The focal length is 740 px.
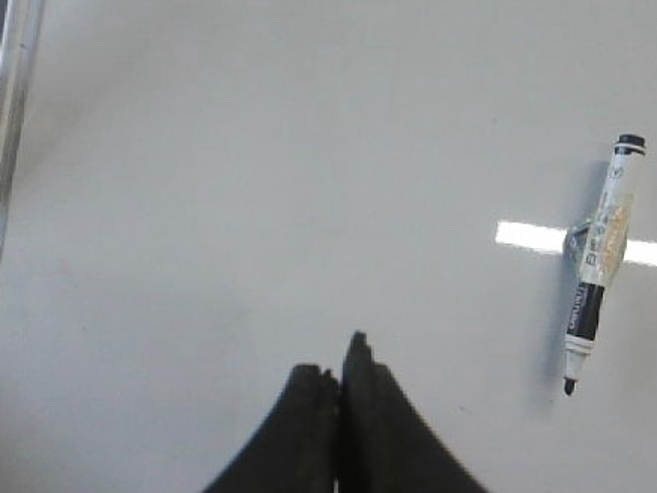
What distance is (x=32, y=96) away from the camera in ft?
1.420

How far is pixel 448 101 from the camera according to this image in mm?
405

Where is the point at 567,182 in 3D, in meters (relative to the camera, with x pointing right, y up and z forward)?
(0.129, 0.034, 0.396)

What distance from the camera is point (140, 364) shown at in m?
0.420

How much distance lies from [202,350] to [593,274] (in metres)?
0.214

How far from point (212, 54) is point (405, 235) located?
0.150 meters

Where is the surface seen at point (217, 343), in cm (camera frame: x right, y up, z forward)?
(-6.2, -5.5, 41.6)

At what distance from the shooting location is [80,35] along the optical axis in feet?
1.414

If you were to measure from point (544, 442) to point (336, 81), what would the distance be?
0.227m

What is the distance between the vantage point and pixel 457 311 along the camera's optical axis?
1.314ft

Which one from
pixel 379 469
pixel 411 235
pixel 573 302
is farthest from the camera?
pixel 411 235

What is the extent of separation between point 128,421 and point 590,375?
256mm

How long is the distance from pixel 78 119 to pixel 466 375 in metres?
0.263

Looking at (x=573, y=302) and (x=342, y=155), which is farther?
(x=342, y=155)

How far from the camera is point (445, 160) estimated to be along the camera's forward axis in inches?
15.92

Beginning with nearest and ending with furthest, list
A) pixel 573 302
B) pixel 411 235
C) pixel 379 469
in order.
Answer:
pixel 379 469, pixel 573 302, pixel 411 235

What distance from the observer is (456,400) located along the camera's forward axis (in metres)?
0.399

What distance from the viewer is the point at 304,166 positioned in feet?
1.357

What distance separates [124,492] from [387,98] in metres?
0.265

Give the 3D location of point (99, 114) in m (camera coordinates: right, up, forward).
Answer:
(-0.131, 0.075, 0.428)

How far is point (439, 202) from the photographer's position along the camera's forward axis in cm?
40.4

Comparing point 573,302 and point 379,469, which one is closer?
point 379,469
